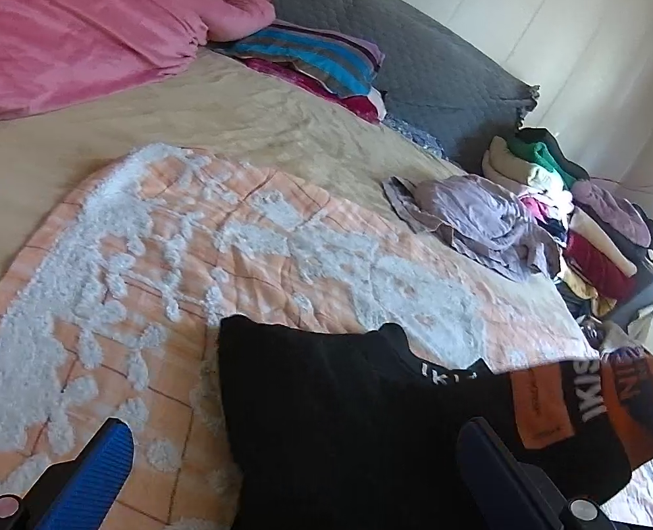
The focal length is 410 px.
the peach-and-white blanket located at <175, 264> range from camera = 0.3 meters
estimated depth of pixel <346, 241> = 0.5 meters
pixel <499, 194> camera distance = 1.0 meters
